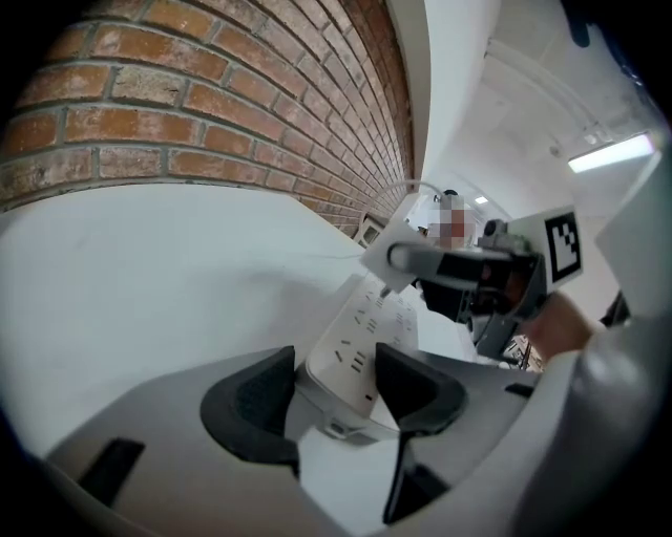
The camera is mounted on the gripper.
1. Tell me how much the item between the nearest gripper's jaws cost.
Can't tell from the photo.
2. I'd like to know which is nearer the camera: the strip at (357, 341) or the spot at pixel (254, 229).
The strip at (357, 341).
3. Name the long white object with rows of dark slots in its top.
A power strip.
4. Find the depth of the spot at pixel (416, 192).
92.7 inches.
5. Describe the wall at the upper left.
Reddish-brown brick with grey mortar.
6. What's the z-distance of the spot at pixel (403, 197) from the camera?
92.9 inches.
7. please estimate depth for the spot at (379, 257)
5.6 inches.
